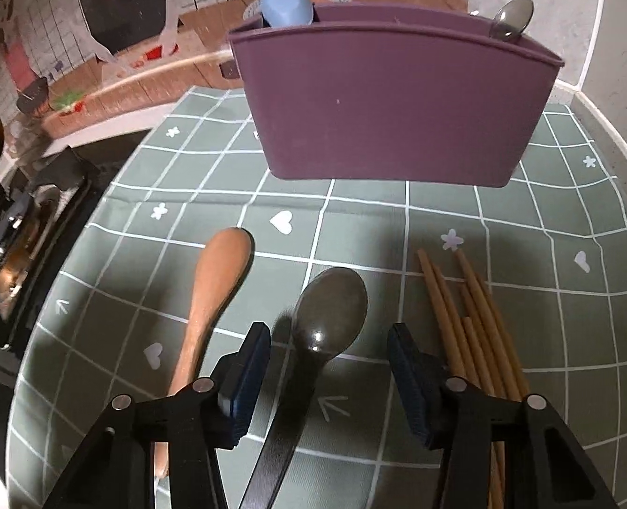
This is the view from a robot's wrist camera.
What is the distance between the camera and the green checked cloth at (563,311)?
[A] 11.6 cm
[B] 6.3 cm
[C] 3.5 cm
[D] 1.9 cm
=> A
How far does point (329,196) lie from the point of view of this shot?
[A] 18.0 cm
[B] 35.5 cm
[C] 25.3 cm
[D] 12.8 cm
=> A
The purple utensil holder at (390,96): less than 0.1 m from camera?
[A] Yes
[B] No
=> B
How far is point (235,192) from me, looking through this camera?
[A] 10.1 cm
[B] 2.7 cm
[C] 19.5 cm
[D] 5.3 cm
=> C
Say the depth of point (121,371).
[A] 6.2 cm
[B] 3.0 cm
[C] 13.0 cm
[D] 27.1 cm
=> C
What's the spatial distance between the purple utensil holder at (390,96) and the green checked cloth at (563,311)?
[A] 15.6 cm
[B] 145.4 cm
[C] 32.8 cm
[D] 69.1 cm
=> A
